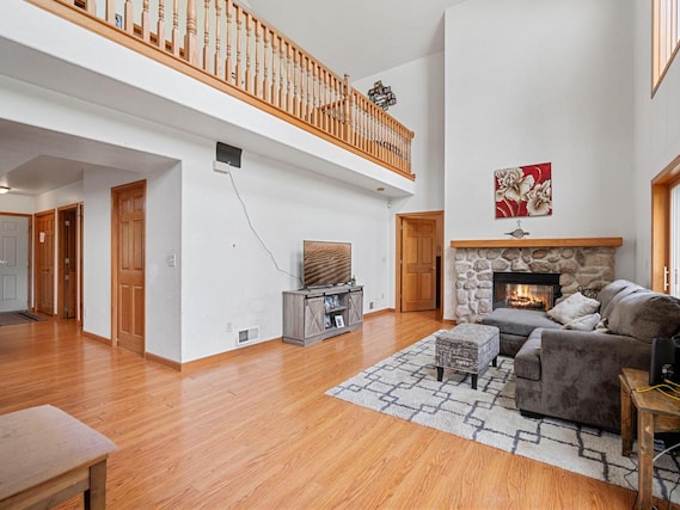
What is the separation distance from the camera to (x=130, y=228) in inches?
164

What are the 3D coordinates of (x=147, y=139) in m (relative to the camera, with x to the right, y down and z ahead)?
(-1.74, -1.05, 3.18)

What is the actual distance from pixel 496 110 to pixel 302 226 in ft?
11.4

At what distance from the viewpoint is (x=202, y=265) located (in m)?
3.66

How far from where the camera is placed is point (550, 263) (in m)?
4.76

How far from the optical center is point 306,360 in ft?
12.4

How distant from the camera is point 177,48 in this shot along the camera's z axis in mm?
2714

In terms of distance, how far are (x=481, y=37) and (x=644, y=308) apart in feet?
16.5

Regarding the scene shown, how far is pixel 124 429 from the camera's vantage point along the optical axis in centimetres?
234

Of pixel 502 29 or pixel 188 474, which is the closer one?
pixel 188 474

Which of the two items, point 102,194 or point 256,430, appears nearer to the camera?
point 256,430

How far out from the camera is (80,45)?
2.17 m

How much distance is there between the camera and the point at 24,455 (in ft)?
3.33

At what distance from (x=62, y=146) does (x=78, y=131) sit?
0.43 meters

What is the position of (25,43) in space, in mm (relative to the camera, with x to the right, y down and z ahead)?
(-1740, -1174, 1971)

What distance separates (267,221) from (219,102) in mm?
1642

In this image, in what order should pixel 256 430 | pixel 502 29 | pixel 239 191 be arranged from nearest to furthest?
1. pixel 256 430
2. pixel 239 191
3. pixel 502 29

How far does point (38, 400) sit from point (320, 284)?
117 inches

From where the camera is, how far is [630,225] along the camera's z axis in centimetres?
430

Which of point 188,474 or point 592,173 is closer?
point 188,474

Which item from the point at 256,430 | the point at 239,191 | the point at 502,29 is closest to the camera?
the point at 256,430

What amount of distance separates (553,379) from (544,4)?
537 centimetres

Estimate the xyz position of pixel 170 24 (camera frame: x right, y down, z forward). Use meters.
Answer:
(-2.42, -3.30, 4.99)
